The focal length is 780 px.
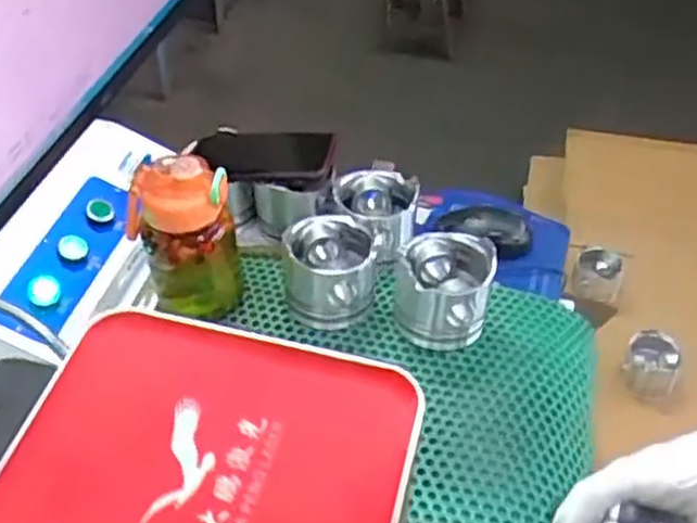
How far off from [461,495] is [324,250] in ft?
0.943

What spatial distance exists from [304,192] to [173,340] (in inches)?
23.30

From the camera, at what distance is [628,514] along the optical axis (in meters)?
0.520

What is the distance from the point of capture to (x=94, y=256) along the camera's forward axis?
2.743ft

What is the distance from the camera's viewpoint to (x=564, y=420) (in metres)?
0.747

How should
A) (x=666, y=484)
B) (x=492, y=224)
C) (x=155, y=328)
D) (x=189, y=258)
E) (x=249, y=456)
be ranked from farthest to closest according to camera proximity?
1. (x=492, y=224)
2. (x=189, y=258)
3. (x=666, y=484)
4. (x=155, y=328)
5. (x=249, y=456)

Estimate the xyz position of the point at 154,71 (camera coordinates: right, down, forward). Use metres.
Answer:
(-0.591, -0.581, 2.371)

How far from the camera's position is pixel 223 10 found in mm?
2815

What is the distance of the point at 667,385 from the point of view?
1446 millimetres

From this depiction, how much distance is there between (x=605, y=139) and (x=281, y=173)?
1.294 meters

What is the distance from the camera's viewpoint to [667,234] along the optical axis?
175.5 cm

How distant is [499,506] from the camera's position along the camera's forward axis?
0.663m

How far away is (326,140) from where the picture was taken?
2.855 ft

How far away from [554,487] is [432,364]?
0.520ft

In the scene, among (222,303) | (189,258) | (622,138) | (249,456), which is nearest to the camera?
(249,456)

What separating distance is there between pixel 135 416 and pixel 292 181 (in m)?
0.612

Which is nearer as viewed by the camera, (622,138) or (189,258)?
(189,258)

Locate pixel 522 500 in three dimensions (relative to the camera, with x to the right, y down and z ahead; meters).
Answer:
(0.149, 0.205, 0.673)

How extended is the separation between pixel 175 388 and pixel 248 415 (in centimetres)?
2.6

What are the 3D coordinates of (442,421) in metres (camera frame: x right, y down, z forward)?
(0.087, 0.148, 0.728)

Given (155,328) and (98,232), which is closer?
(155,328)

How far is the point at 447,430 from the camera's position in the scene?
719 mm

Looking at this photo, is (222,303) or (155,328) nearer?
(155,328)
